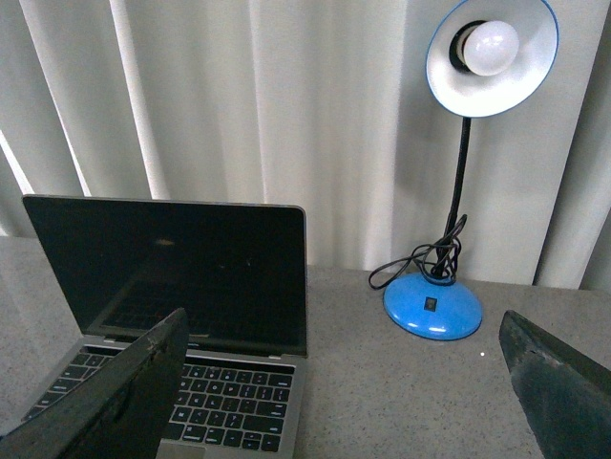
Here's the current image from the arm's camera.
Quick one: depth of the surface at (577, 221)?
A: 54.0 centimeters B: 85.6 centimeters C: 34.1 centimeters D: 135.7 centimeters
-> A
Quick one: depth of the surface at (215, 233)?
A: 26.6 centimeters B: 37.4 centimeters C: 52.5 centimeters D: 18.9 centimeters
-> B
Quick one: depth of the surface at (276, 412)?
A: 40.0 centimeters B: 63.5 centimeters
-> A
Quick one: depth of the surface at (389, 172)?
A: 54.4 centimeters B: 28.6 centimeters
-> A
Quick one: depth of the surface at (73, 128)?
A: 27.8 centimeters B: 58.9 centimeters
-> B
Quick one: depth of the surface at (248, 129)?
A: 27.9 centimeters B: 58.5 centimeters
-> B
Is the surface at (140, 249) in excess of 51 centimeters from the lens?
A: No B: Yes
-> A
